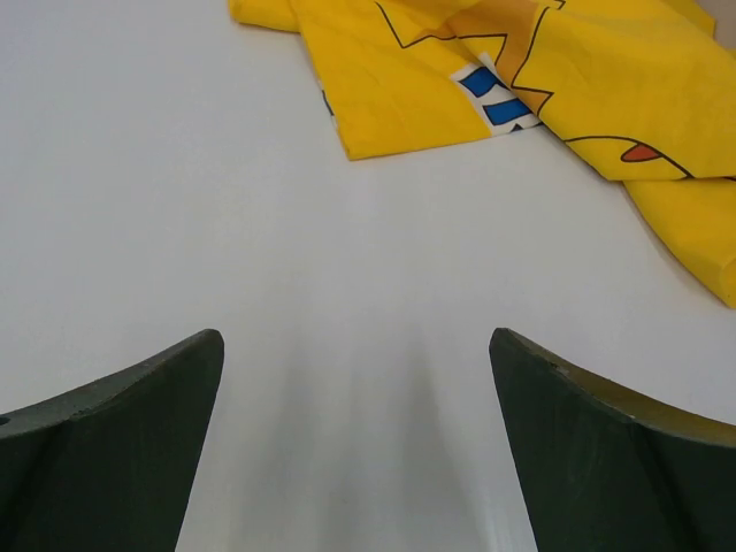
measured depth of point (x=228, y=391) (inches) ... 8
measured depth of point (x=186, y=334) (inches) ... 9
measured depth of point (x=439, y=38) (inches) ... 13
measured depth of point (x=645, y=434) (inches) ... 3
